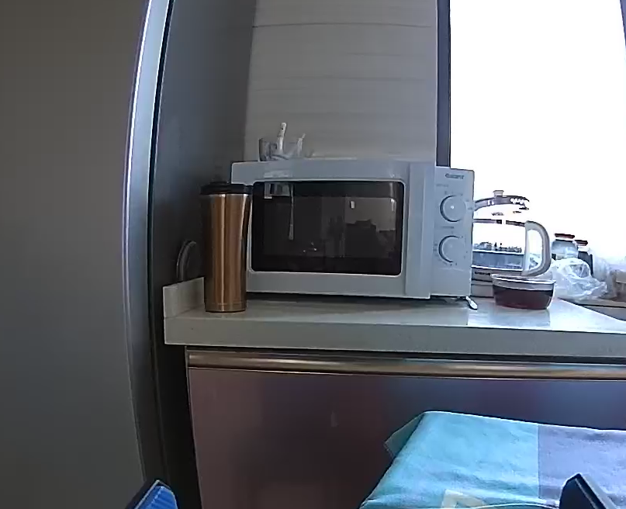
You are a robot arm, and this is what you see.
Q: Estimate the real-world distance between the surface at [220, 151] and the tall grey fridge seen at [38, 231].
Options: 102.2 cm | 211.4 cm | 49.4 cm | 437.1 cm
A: 49.4 cm
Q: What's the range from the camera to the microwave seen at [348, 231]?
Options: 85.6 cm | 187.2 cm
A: 85.6 cm
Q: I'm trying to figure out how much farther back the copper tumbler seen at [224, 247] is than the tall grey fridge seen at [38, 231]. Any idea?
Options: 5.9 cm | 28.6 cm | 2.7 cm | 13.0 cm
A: 13.0 cm
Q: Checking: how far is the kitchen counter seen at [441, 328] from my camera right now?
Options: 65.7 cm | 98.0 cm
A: 65.7 cm
